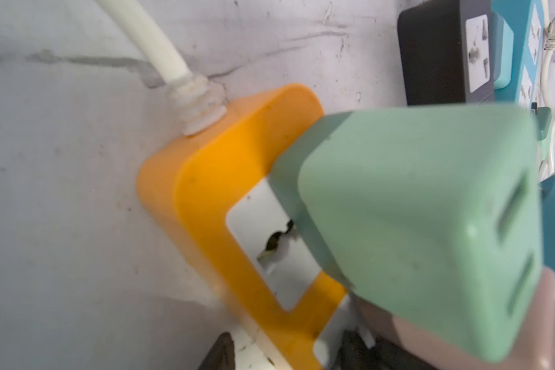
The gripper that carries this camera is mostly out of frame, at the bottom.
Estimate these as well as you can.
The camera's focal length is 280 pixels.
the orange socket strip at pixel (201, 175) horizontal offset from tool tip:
left by 2 cm
